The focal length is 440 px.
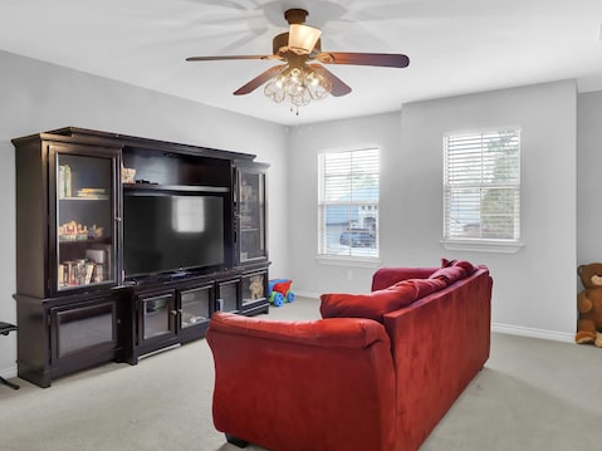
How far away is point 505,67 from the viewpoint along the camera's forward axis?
12.8ft

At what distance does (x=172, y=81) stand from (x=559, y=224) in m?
4.11

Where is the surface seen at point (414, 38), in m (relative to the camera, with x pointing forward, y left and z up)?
(3.24, -0.85, 1.41)

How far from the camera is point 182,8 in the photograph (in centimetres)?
276

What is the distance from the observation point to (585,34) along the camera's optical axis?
316 centimetres

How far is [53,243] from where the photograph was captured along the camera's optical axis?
3396 mm

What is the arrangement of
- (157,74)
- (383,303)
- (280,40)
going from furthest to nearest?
(157,74) → (280,40) → (383,303)

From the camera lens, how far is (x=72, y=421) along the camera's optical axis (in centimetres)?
280

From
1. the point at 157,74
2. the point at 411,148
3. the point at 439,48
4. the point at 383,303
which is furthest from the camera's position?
the point at 411,148

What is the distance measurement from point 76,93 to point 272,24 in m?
2.09

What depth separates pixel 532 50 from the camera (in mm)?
3502

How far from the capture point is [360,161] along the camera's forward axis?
6084 millimetres

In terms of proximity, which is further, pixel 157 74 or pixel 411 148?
pixel 411 148

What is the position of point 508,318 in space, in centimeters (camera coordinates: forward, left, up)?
(468, -223, -100)

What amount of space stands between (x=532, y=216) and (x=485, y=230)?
0.50 metres

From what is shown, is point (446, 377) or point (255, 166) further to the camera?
point (255, 166)

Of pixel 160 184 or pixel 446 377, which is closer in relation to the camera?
pixel 446 377

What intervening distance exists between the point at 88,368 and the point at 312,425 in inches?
95.6

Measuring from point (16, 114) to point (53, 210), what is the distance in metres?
0.92

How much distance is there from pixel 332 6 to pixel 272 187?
12.5 feet

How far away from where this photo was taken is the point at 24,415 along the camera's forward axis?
2.90 metres

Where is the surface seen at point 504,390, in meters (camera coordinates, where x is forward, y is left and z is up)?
(3.17, -1.47, -1.19)

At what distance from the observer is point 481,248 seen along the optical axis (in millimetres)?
4815
